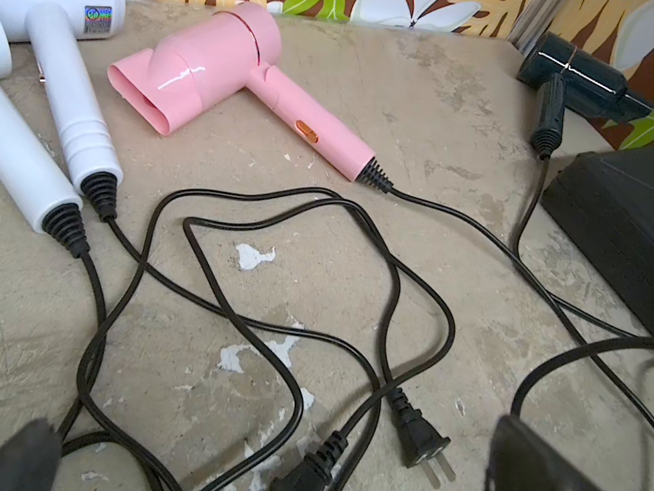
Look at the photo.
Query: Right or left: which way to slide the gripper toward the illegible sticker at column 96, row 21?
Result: Left.
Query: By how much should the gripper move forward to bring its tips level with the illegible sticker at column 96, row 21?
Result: Approximately 14.2 in.
